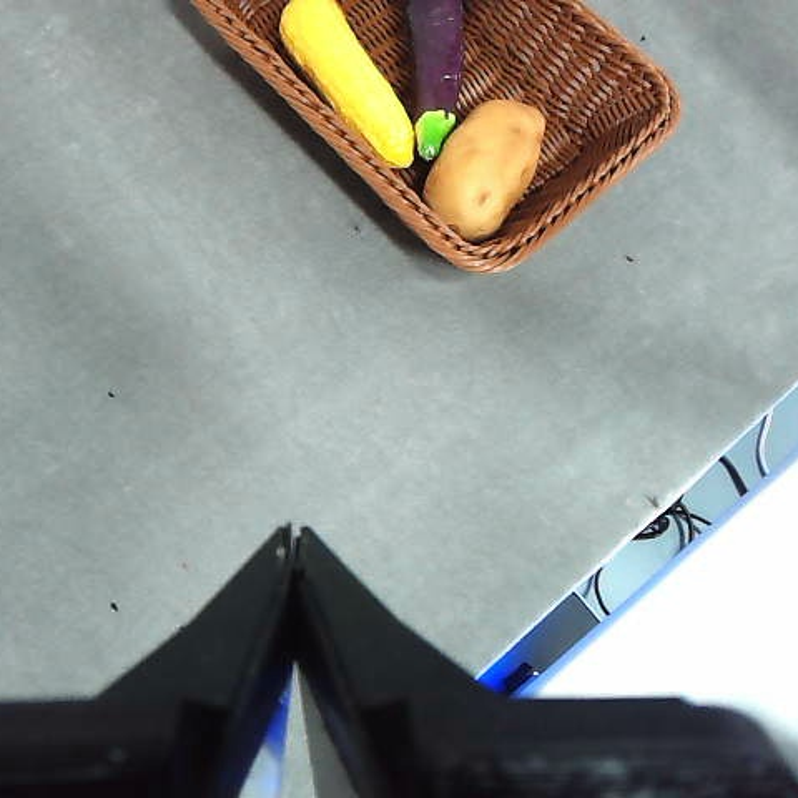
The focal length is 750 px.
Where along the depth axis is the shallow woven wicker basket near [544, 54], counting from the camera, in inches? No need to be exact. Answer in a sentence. Looking through the camera, the shallow woven wicker basket near [544, 54] is about 20 in away.
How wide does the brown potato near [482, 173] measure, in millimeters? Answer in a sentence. A gripper closing on the brown potato near [482, 173] needs an opening of about 57 mm.
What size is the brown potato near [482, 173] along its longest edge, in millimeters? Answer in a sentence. The actual length of the brown potato near [482, 173] is close to 89 mm.
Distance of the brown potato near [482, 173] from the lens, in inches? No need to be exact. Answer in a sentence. The distance between the lens and the brown potato near [482, 173] is 18 in.
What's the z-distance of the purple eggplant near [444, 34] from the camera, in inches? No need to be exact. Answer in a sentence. The camera is separated from the purple eggplant near [444, 34] by 19 in.
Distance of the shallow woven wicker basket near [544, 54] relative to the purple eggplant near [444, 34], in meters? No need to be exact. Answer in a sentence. The purple eggplant near [444, 34] and the shallow woven wicker basket near [544, 54] are 0.07 m apart.
